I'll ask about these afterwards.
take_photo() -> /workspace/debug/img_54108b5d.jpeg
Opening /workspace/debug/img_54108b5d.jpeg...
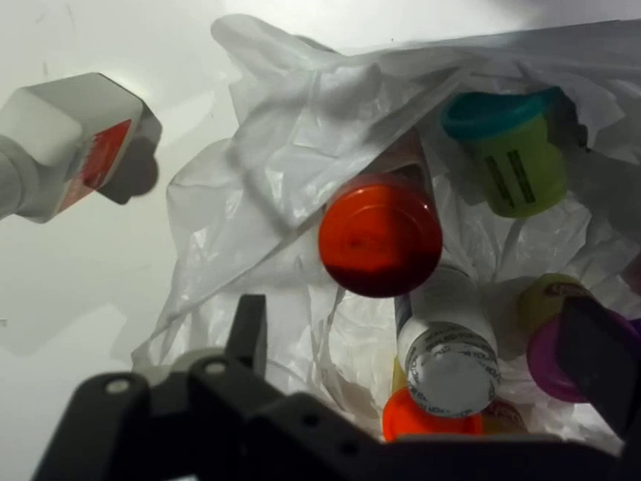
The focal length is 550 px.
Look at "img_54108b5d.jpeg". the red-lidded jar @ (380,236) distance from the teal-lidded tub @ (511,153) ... 8.9 centimeters
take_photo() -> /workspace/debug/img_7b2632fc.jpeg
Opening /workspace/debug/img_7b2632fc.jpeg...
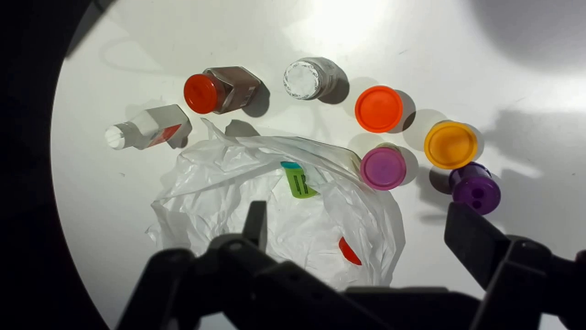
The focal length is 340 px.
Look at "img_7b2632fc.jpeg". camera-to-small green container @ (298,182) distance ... 43.9 centimeters
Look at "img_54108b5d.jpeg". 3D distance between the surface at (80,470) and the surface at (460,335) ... 18.3 centimeters
